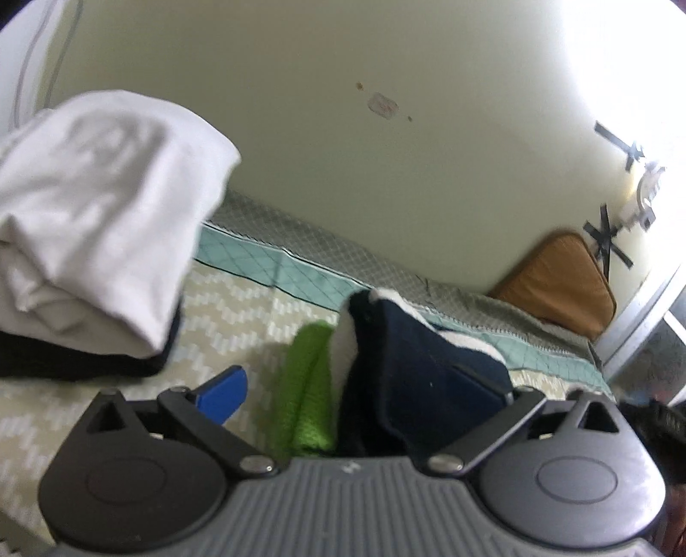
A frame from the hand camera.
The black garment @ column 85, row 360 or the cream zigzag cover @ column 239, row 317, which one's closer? the black garment
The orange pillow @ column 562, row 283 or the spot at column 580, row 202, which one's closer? the spot at column 580, row 202
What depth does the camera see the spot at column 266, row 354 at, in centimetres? 24.9 cm
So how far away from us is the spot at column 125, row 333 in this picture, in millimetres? 131 mm
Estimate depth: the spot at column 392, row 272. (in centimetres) 47.5 cm
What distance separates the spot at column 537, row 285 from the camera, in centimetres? 50.7 cm
